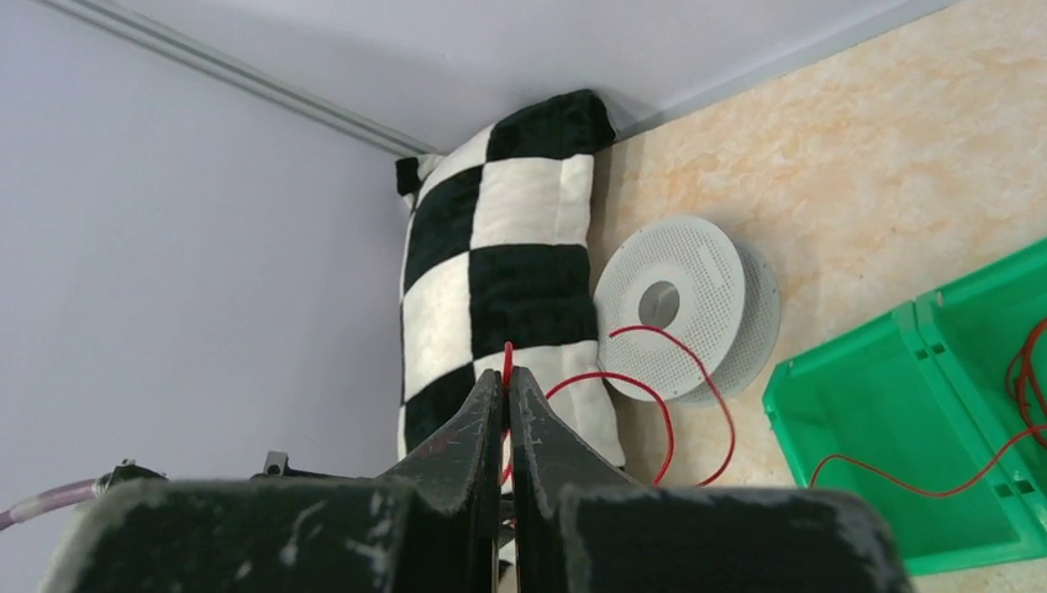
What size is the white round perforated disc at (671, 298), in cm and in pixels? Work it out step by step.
True size ≈ 17.6 cm
Edges: (633, 377), (709, 222)
Size in the image = sqrt((709 - 633)^2 + (377 - 222)^2) = 173 px
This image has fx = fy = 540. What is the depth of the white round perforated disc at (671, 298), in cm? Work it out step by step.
Distance = focal length * true size / size in the image = 540 * 17.6 / 173 = 54.9 cm
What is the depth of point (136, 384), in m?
0.704
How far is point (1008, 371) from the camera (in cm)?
37.1
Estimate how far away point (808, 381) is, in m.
0.455
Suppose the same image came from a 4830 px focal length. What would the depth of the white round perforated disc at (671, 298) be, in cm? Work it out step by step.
Distance = focal length * true size / size in the image = 4830 * 17.6 / 173 = 491.4 cm
